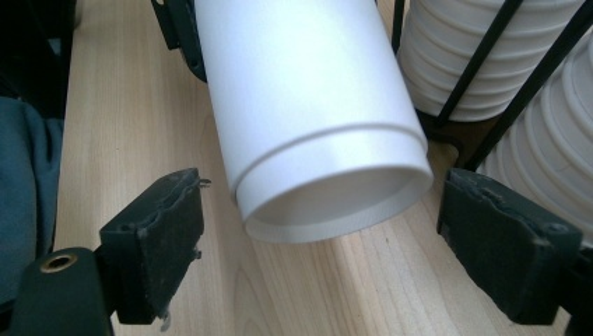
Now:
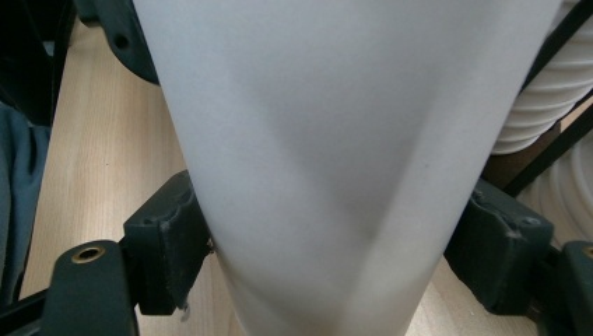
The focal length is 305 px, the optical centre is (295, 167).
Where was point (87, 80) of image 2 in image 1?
[93, 73]
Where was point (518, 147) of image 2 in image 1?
[492, 113]
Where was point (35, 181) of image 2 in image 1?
[54, 167]
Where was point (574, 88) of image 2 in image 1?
[533, 55]
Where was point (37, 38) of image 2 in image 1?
[42, 36]
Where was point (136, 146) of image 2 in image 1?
[142, 131]
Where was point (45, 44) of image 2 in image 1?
[50, 41]
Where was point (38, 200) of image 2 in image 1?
[58, 184]
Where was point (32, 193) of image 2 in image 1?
[53, 178]
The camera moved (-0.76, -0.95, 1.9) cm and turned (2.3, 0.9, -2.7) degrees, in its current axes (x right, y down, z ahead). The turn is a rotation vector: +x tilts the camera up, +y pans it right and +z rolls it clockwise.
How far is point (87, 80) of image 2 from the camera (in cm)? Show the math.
Match in image 1: (93, 73)
Lens distortion: small
Without the rotation = (93, 73) rotated by (-2.3, -0.9, 2.7) degrees = (93, 76)
Shift in x = 93 - 87 = 6 px, too small to triangulate
Depth ≈ 26.8 cm
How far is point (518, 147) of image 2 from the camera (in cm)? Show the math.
Match in image 1: (492, 113)
Lens distortion: small
Without the rotation = (492, 113) rotated by (-2.3, -0.9, 2.7) degrees = (486, 135)
Shift in x = 486 - 518 = -32 px
Pixels from centre = 486 - 295 = 191 px
Depth = (focal length × move right - pixels from centre × move ahead) / shift = (305 × (-0.76) - 191 × 1.9) / (-32) = (-231.8 - 362.9) / (-32) = -594.7 / (-32) = 18.6 cm
